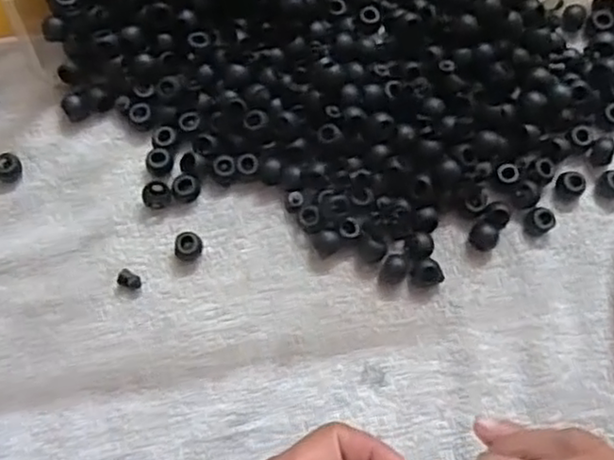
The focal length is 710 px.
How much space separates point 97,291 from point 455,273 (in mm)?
192

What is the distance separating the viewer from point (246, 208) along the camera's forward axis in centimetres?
39.2

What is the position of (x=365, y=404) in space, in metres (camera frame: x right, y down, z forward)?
(0.030, 0.089, 0.362)

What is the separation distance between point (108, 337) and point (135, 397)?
1.33 inches

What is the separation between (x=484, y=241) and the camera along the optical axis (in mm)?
384

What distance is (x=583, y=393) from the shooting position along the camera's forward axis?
1.205 ft

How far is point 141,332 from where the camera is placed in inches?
14.43

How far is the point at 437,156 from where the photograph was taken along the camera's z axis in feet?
1.250

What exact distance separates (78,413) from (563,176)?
0.942ft

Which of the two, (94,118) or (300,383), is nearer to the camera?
(300,383)

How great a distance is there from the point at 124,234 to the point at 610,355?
10.44 inches

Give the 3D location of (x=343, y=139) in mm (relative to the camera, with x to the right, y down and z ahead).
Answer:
(20, -49, 384)

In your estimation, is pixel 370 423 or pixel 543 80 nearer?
pixel 370 423

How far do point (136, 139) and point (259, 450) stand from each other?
0.597 ft

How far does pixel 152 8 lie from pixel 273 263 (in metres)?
0.156

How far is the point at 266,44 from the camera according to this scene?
40.4 centimetres

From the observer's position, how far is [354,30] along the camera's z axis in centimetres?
41.4

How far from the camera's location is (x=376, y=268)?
383mm

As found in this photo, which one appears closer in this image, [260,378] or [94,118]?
[260,378]

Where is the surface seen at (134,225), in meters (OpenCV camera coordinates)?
(-0.095, -0.002, 0.385)

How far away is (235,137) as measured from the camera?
1.274 ft
